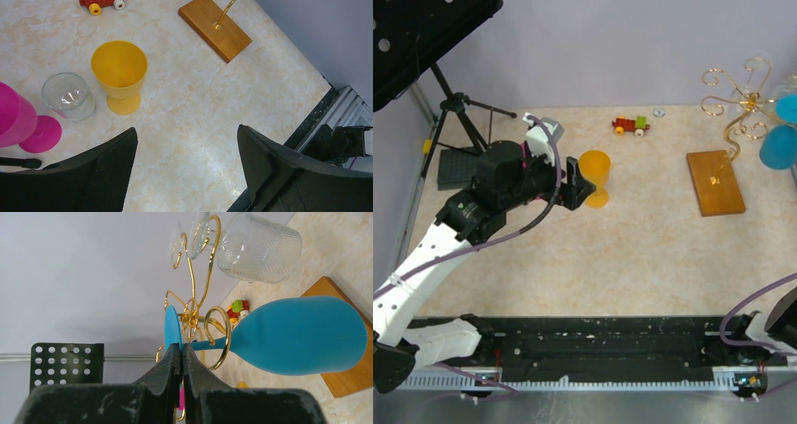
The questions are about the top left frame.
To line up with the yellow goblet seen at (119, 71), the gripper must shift left.
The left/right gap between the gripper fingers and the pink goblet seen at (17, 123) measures 21.4 cm to the left.
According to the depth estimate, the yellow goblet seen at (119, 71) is 36.3 cm from the camera.
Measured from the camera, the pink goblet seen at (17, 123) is 23.4 cm away.
